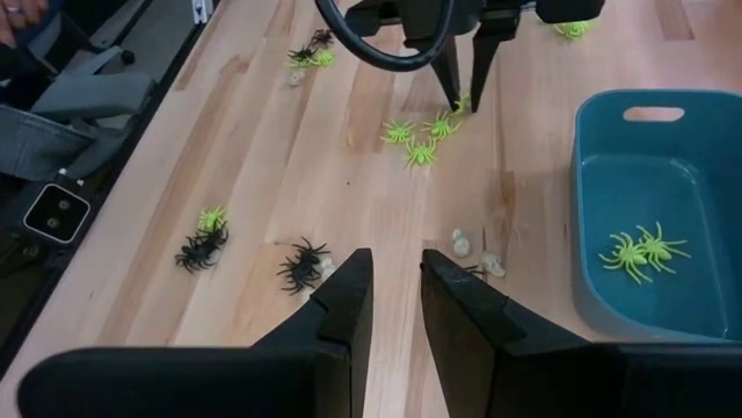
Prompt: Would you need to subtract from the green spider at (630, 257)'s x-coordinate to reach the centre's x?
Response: Yes.

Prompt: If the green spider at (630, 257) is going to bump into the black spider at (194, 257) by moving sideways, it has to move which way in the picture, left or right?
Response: Left.

